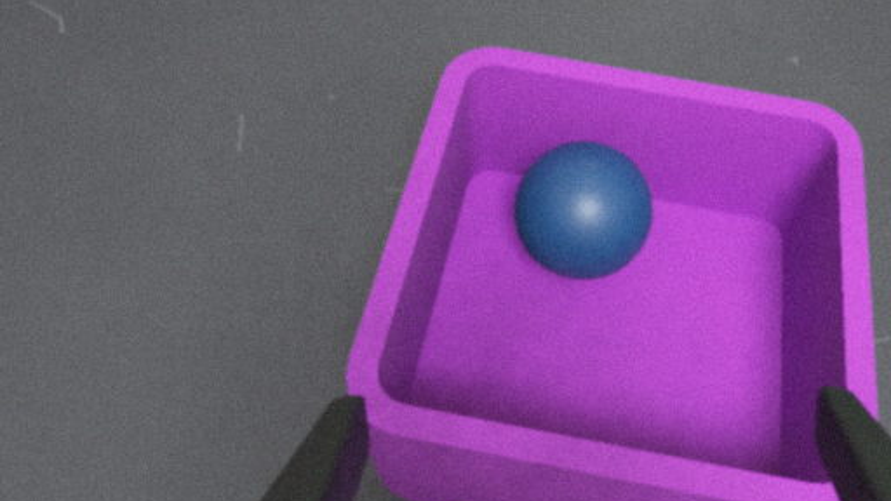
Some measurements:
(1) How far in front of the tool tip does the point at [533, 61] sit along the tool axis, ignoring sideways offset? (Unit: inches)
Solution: Something like 7.1 inches.
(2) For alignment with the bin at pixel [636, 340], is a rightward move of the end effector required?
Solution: yes
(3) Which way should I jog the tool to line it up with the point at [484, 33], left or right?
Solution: Left!
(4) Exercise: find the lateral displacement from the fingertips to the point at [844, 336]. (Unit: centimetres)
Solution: 7.0 centimetres to the right or so.
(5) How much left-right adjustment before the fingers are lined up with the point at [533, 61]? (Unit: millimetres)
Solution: Roughly 13 millimetres to the left.
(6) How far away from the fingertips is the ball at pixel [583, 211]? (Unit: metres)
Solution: About 0.161 metres from the ball at pixel [583, 211].
